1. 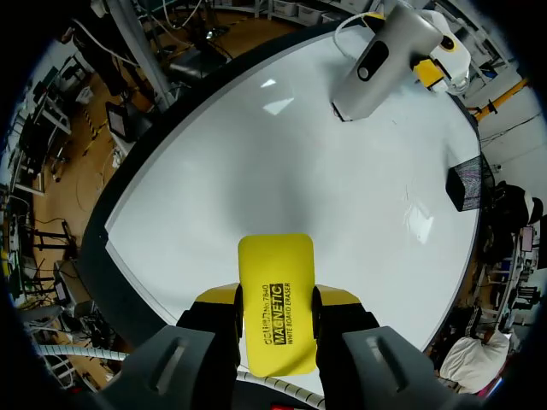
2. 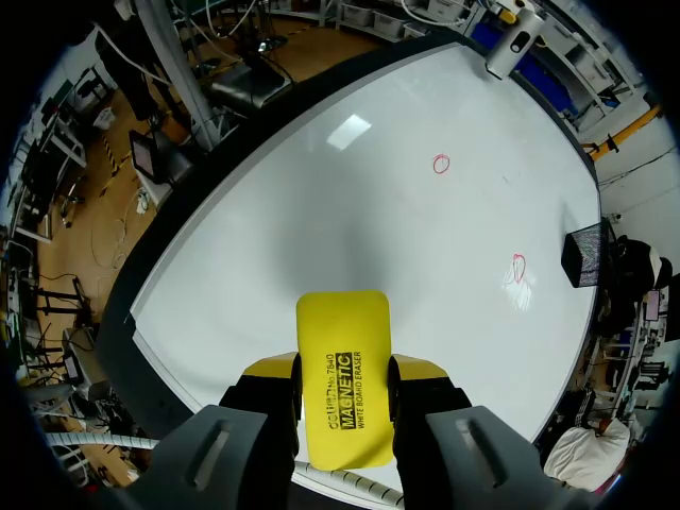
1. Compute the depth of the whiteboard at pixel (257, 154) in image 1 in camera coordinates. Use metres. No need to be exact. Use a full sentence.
Measured from the camera, the whiteboard at pixel (257, 154) in image 1 is 0.21 meters away.
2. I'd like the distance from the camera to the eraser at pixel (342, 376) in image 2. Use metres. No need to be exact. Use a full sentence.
Judging by eye, the eraser at pixel (342, 376) in image 2 is 0.09 meters from the camera.
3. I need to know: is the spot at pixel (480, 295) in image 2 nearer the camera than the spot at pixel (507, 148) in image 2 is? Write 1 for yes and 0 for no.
1
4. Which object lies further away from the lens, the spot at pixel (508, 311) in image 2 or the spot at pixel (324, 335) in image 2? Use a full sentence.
Between the spot at pixel (508, 311) in image 2 and the spot at pixel (324, 335) in image 2, the more distant from the lens is the spot at pixel (508, 311) in image 2.
